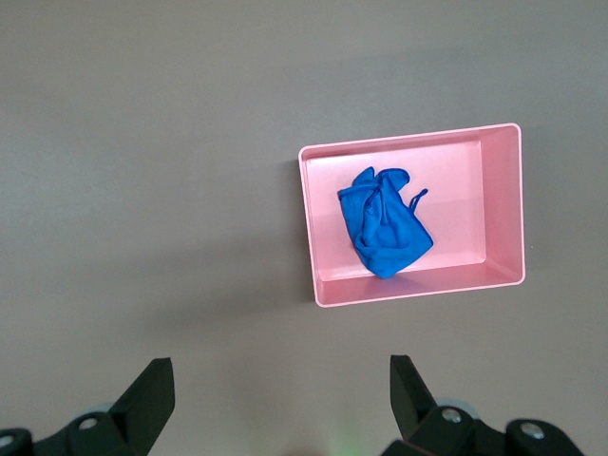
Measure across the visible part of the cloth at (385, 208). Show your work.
True size: about 17.9 cm
Opposite edges: (366, 169), (412, 262)
Size in the image = sqrt((412 - 366)^2 + (262 - 169)^2) = 104 px
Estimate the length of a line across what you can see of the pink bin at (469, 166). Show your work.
True size: about 33.5 cm
Opposite edges: (308, 227), (521, 203)
Size in the image = sqrt((521 - 308)^2 + (227 - 203)^2) = 214 px
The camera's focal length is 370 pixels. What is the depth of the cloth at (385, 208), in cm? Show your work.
Distance from the camera = focal length * true size / size in the image = 370 * 17.9 / 104 = 63.7 cm
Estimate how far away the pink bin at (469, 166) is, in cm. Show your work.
Distance from the camera = focal length * true size / size in the image = 370 * 33.5 / 214 = 57.9 cm
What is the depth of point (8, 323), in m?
0.662
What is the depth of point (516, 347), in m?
0.675
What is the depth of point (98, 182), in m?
0.624
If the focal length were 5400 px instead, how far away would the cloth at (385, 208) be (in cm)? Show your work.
Distance from the camera = focal length * true size / size in the image = 5400 * 17.9 / 104 = 929.4 cm
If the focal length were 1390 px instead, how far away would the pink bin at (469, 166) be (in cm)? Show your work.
Distance from the camera = focal length * true size / size in the image = 1390 * 33.5 / 214 = 217.6 cm
